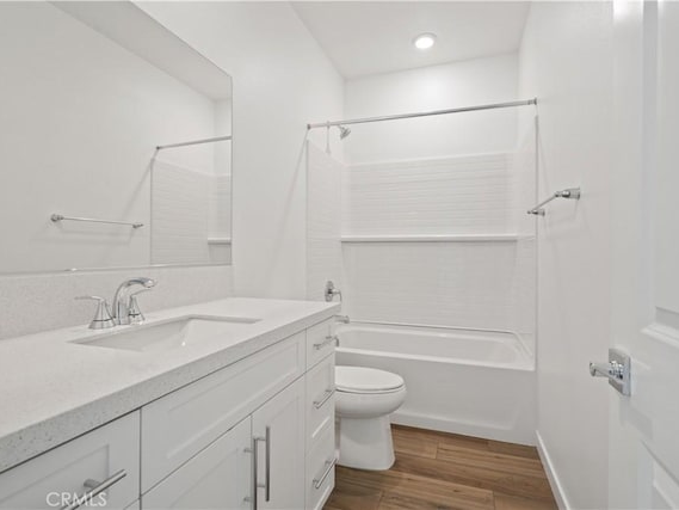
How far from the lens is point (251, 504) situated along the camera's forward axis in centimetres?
93

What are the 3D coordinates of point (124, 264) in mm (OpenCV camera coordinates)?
(-731, 33, 1196)

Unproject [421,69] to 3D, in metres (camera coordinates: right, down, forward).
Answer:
(0.73, -1.63, 3.08)

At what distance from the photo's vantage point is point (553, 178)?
175 cm

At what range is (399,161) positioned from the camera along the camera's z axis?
10.3ft

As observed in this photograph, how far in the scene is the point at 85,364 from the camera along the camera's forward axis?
676 millimetres

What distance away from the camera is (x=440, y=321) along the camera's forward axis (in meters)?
2.99

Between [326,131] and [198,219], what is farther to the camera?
[326,131]

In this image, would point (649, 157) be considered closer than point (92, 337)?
Yes

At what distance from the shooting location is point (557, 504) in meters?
1.56

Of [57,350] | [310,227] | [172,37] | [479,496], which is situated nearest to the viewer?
[57,350]

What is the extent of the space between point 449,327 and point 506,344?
47cm

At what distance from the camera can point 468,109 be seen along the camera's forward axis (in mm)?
2432

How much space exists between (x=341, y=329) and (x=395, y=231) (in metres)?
1.00

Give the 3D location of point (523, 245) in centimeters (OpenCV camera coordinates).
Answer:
(133, -7, 251)

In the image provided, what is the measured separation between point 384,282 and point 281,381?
218 cm

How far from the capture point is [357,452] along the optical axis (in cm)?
187

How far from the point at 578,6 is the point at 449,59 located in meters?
1.73

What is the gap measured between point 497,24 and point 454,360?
7.72 feet

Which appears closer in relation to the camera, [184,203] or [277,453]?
[277,453]

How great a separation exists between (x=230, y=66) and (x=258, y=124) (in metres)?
0.31

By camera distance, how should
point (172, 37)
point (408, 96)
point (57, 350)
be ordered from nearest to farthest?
point (57, 350)
point (172, 37)
point (408, 96)

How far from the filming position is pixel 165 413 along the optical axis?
0.65m
